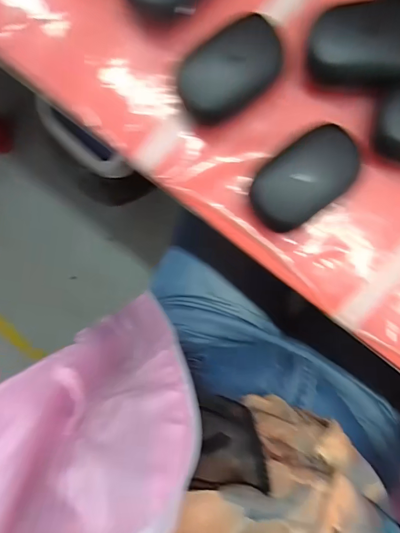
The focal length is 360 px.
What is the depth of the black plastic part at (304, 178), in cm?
27.3
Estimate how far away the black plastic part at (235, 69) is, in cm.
26.8
